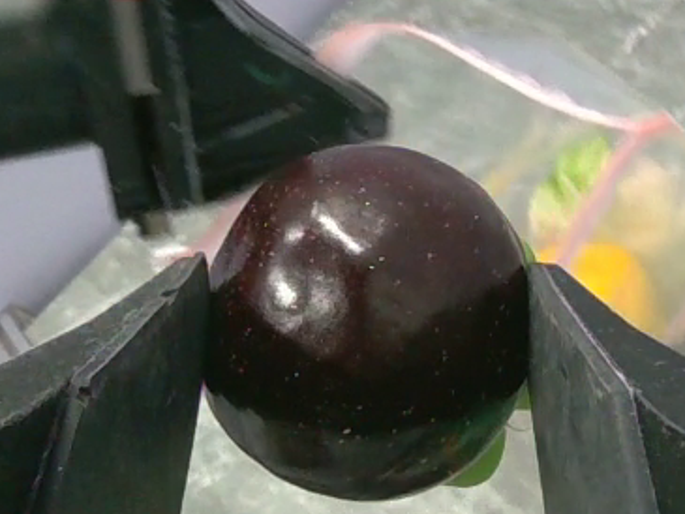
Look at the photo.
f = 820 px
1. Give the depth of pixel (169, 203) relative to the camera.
Depth: 25.8 cm.
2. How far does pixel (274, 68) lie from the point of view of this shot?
It's 26.3 cm away.
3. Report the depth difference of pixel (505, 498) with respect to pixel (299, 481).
34.8 cm more distance.
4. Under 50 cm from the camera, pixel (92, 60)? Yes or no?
Yes.
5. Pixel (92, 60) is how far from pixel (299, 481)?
They're about 13.5 cm apart.
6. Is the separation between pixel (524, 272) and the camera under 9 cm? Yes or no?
No.
